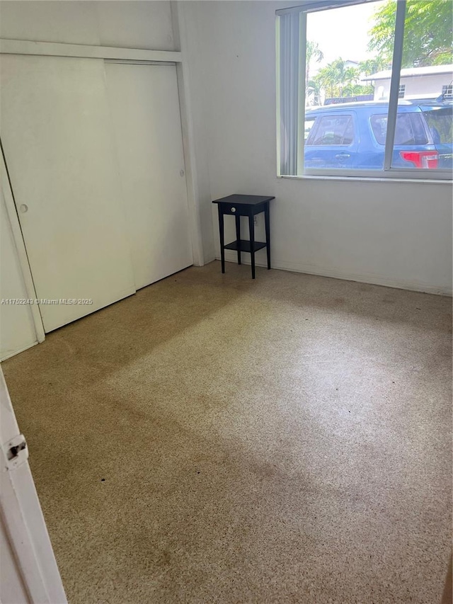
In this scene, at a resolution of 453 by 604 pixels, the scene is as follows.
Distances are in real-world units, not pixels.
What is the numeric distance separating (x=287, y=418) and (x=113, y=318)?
180cm

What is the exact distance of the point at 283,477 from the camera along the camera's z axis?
188cm

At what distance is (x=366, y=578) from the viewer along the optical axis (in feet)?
4.78

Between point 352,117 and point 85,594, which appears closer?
point 85,594

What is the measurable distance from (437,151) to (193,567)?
3.27 meters

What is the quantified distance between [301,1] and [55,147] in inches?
89.1

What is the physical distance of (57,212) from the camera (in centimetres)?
312

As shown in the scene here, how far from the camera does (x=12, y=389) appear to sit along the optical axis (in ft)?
8.51

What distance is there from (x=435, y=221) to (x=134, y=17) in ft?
9.64

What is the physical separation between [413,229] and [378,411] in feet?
6.14

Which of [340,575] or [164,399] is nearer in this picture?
[340,575]

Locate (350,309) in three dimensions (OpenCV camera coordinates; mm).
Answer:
(995, 62, 3406)

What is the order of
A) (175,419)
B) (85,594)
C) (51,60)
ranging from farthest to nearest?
1. (51,60)
2. (175,419)
3. (85,594)

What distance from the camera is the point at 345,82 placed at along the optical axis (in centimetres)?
351

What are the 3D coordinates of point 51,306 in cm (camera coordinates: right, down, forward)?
(-132, 3, 321)

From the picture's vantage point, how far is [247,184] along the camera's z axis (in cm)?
425

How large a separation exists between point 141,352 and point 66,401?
24.8 inches

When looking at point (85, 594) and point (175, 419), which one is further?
point (175, 419)

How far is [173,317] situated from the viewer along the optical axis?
11.3 feet

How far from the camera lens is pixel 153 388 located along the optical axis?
2.55m

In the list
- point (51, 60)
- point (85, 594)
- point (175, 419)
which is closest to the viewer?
point (85, 594)

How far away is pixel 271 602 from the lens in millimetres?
1399

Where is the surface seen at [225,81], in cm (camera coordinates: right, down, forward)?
(-1, -206, 399)
